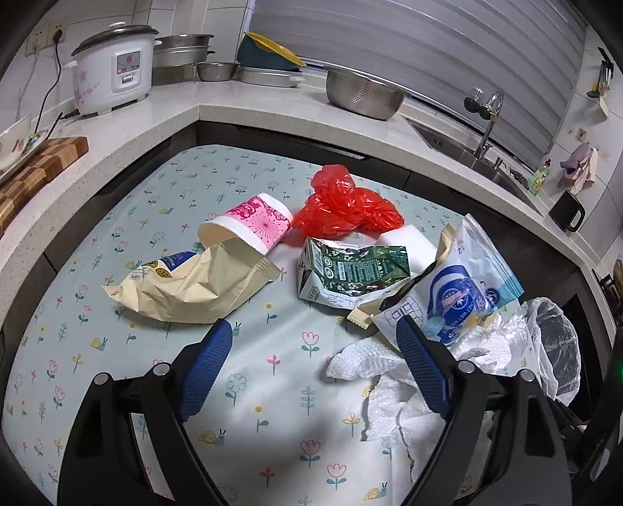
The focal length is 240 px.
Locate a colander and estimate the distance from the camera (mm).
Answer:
(364, 93), 529 mm

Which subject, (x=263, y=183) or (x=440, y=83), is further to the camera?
(x=440, y=83)

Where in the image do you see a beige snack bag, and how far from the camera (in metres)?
(187, 288), 0.141 metres

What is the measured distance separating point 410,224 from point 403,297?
22.2 cm

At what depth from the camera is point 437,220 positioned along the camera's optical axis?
40.4 centimetres

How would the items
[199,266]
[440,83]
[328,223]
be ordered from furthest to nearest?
[440,83], [328,223], [199,266]

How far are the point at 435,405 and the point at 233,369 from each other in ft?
0.515

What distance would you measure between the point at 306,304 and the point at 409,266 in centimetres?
12.1

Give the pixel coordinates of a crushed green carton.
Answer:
(351, 273)

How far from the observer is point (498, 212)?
0.501 meters

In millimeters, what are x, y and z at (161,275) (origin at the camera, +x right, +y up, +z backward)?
(-118, -18, -160)

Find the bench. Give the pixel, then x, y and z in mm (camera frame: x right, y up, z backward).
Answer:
(241, 389), at (-55, -108, -161)

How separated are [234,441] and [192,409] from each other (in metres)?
0.110

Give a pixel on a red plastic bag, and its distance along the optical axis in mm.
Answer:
(343, 206), 250 mm

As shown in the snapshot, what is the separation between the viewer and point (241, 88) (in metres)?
0.585

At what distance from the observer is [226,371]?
0.168m

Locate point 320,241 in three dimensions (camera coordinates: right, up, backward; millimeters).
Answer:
(8, 12, -247)

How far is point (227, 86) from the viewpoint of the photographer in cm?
59.0

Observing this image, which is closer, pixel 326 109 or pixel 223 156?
pixel 223 156

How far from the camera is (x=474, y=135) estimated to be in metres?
0.841

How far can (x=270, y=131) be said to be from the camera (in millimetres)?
458

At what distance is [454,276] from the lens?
0.505ft

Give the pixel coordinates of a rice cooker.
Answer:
[113, 70]
